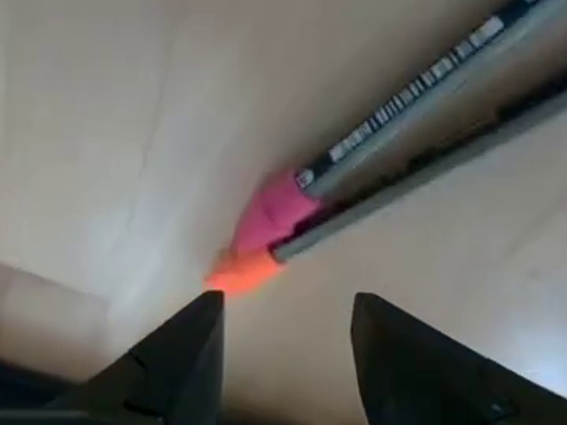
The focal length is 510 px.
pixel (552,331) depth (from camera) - 15.3 cm
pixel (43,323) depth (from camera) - 17.2 cm
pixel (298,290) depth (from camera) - 15.1 cm
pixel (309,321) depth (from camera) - 16.0 cm
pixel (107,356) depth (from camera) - 18.2 cm
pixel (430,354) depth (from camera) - 7.6 cm
